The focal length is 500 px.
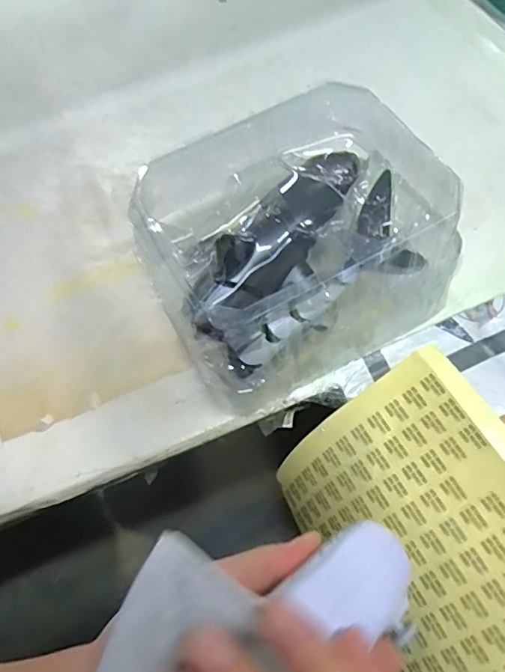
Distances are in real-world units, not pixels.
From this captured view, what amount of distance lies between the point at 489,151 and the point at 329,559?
14.89 inches

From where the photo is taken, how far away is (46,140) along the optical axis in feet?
1.60

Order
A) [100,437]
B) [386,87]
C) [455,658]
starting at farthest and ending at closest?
[386,87], [100,437], [455,658]

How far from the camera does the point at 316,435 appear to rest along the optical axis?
1.238 feet

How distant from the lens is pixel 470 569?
0.31 metres

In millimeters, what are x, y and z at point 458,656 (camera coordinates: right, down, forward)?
(124, 193, 304)

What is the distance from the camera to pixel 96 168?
0.48 meters

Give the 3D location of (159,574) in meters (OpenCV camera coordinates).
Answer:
(-0.035, 0.089, 0.188)

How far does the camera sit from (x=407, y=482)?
33.4 cm

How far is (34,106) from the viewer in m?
0.50

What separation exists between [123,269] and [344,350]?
0.650 feet

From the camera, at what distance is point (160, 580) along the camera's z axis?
18.7cm

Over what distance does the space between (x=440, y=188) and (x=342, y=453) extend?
19.4 centimetres

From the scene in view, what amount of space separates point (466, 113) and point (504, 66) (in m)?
0.07

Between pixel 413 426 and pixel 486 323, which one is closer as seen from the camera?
pixel 413 426

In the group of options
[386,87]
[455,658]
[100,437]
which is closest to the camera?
[455,658]

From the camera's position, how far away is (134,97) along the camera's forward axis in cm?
50.1

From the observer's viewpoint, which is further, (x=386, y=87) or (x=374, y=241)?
(x=386, y=87)

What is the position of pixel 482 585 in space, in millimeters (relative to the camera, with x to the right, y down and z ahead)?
(139, 151, 305)

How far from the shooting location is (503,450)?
0.31 metres

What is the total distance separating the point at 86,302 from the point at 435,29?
44.0 centimetres

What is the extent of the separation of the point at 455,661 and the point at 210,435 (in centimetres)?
20.5

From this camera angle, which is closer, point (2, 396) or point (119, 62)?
point (2, 396)
